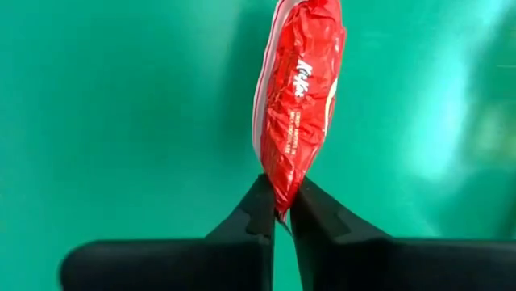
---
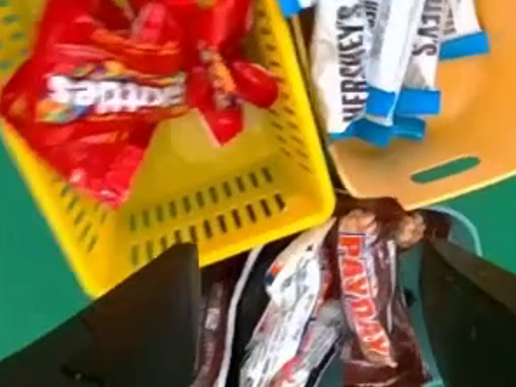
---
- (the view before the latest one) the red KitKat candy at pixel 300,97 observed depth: 87 mm.
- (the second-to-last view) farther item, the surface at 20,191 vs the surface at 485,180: The surface at 485,180.
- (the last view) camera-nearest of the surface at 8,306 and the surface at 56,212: The surface at 56,212.
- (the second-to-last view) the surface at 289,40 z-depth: 87 mm.
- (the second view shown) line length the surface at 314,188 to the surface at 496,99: 105 mm.
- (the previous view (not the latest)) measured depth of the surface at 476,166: 203 mm.
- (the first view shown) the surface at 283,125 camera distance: 88 mm.
